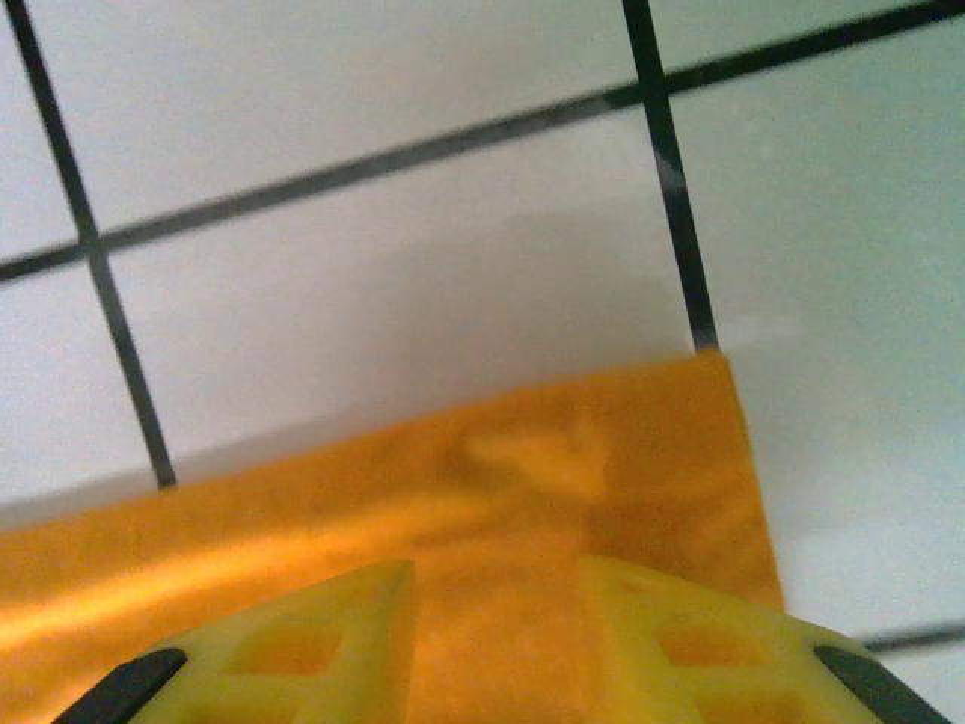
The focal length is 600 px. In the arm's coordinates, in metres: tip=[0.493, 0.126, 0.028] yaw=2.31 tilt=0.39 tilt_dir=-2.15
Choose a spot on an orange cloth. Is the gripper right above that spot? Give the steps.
Orange cloth: pixel (624, 463)
Spot straight below the gripper: (500, 561)
Gap right in the image ≈ 0.020 m
Gap up in the image ≈ 0.018 m
Image right, in the arm's axes = (cos(yaw), sin(yaw)) = (cos(2.31), sin(2.31)) = (-0.674, 0.739)
Image up, in the arm's axes = (-sin(yaw), cos(yaw)) = (-0.739, -0.674)
Move = gap right × image right + gap up × image up = 0.020 × (-0.674, 0.739) + 0.018 × (-0.739, -0.674) = (-0.027, 0.003) m
New position = tip + move = (0.493, 0.126) + (-0.027, 0.003) = (0.466, 0.129) m
Length of the move = √((-0.027)² + 0.003²) = 0.027 m
Lined up (within 0.02 m)? 0.027 ≥ 0.02, so no
